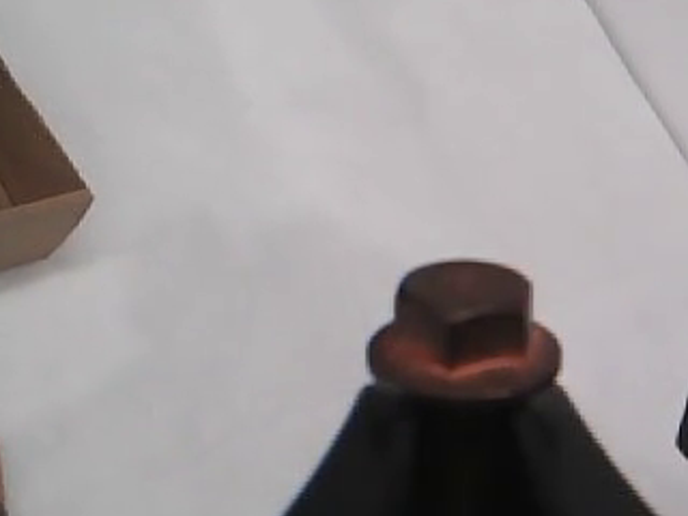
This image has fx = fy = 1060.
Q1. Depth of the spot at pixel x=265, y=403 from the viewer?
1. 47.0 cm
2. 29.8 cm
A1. 1.

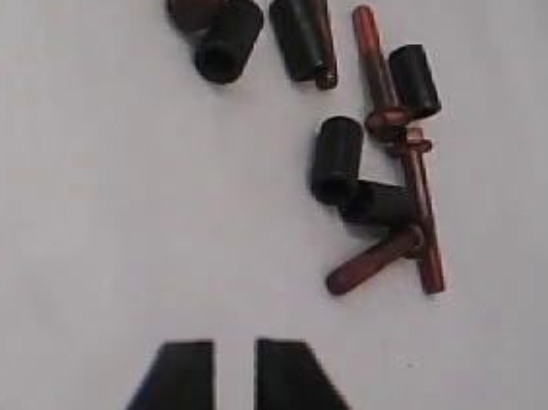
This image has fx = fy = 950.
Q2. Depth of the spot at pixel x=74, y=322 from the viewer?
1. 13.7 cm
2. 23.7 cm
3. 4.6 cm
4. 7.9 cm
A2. 2.

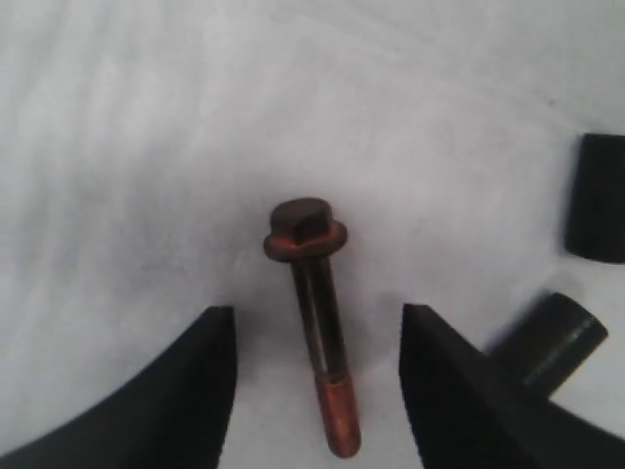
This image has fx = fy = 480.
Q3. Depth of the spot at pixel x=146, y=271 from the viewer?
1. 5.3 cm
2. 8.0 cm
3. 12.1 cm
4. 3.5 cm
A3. 3.

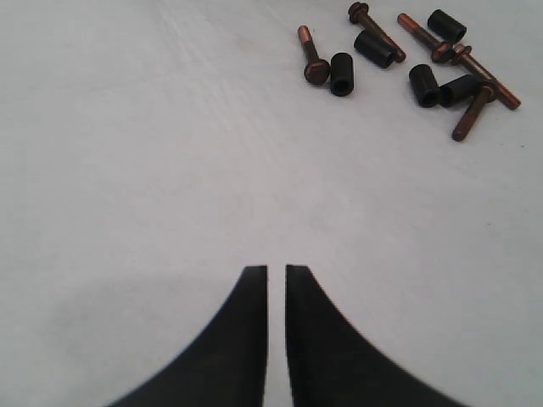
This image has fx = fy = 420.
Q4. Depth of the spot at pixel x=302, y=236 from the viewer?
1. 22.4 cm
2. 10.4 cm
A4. 1.

